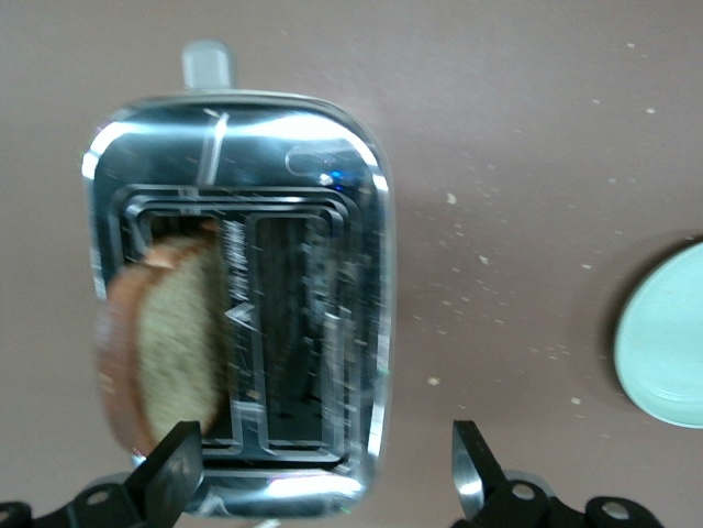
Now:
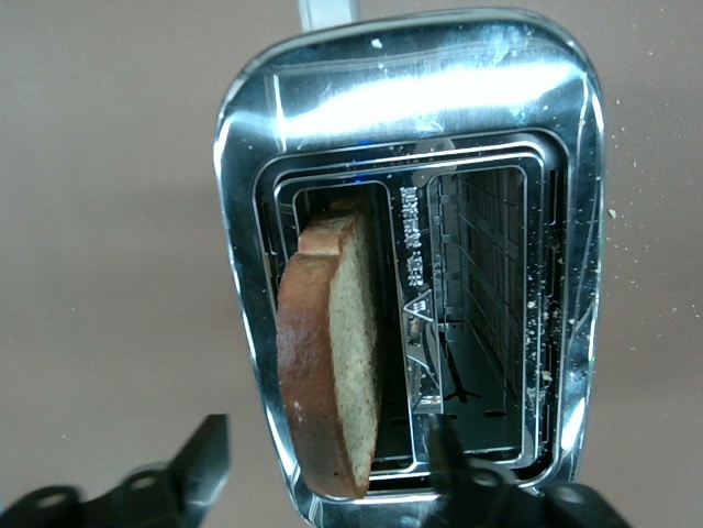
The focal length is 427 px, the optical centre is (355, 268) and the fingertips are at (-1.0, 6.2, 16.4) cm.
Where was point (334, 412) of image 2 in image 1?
[133, 386]
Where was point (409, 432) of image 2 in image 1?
[230, 419]
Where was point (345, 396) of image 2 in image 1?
[154, 377]
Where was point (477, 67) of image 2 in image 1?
[284, 139]
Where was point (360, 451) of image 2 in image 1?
[167, 423]
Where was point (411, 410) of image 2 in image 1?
[232, 401]
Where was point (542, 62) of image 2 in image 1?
[332, 141]
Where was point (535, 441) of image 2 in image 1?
[340, 439]
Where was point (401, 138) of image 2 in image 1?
[228, 184]
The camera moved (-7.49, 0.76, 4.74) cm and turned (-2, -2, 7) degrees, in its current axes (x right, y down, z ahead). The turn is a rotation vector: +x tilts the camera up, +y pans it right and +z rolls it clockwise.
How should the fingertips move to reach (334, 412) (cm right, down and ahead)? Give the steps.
In image 1: (133, 386)
Lens distortion: small
With the camera's turn undone = (133, 386) rotated by (2, 2, -7) degrees = (168, 393)
Shift in x = 168 - 334 = -166 px
Pixels from centre = 168 - 355 = -187 px
Depth = (focal length * move right - pixels from centre * move ahead) / shift = (427 * (-7.49) - (-187) * 4.74) / (-166) = (-3198.23 - (-886.38)) / (-166) = -2311.85 / (-166) = 13.9 cm
Right of the camera = (x - centre x) * depth / focal length = (334 - 355) * 13.9 / 427 = -0.7 cm
Down from the camera = (y - centre y) * depth / focal length = (412 - 268) * 13.9 / 427 = 4.7 cm
From the fingertips = (right, down, depth) - fingertips = (-0.7, 4.7, 13.9) - (-1.0, 6.2, 16.4) = (0.3, -1.5, -2.5) cm
Between the fingers? maybe
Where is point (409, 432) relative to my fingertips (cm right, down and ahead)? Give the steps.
In image 1: (230, 419)
Lens distortion: small
With the camera's turn undone = (230, 419) rotated by (2, 2, -7) degrees = (265, 414)
Shift in x = 265 - 409 = -144 px
Pixels from centre = 265 - 355 = -90 px
Depth = (focal length * move right - pixels from centre * move ahead) / shift = (427 * (-7.49) - (-90) * 4.74) / (-144) = (-3198.23 - (-426.6)) / (-144) = -2771.63 / (-144) = 19.2 cm
Right of the camera = (x - centre x) * depth / focal length = (409 - 355) * 19.2 / 427 = 2.4 cm
Down from the camera = (y - centre y) * depth / focal length = (432 - 268) * 19.2 / 427 = 7.4 cm
From the fingertips = (right, down, depth) - fingertips = (2.4, 7.4, 19.2) - (-1.0, 6.2, 16.4) = (3.4, 1.2, 2.8) cm
Between the fingers? no
